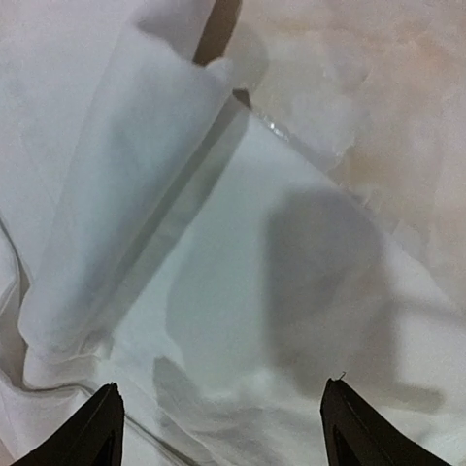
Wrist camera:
how far should the hand go to the side and up or down to be in front of the white cloth located at (263, 288)
Give it in cm. Round it. Answer in a sentence.

To center the white cloth located at (263, 288) on the tool axis, the gripper moves 1cm right and 2cm up.

tcp to the white cloth located at (263, 288) along the approach axis, how far
Give it in cm. Round it. Answer in a sentence.

Counting only the direction the gripper points, the white cloth located at (263, 288) is ahead of the jaw tips by 3cm.

